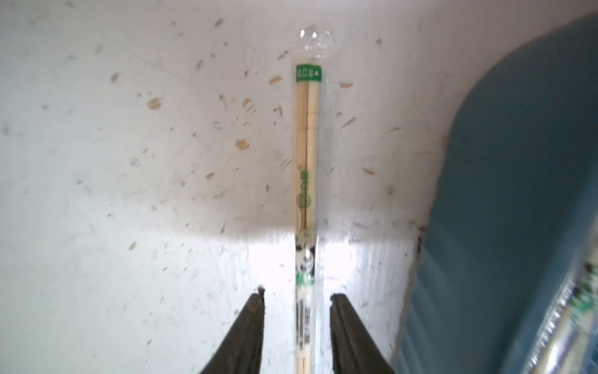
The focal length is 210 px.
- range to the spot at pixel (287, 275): 12 cm
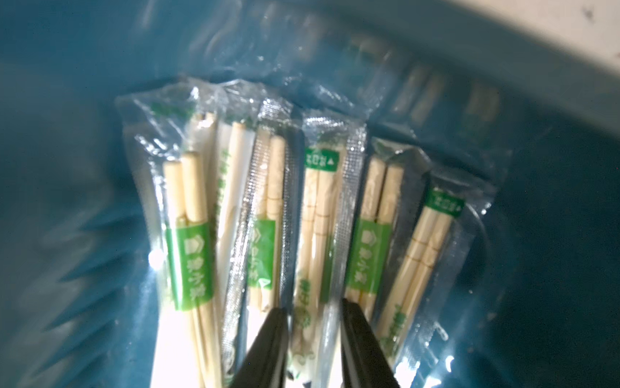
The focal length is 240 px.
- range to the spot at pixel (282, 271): 10 cm
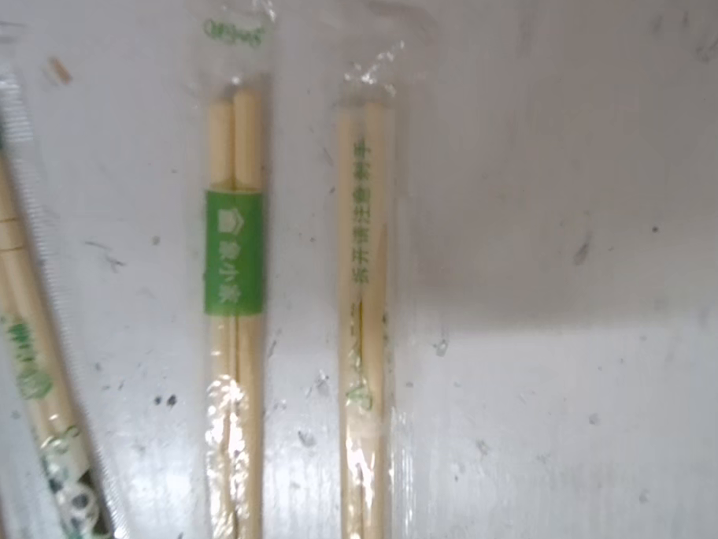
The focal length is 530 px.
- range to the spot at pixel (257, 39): 11 cm
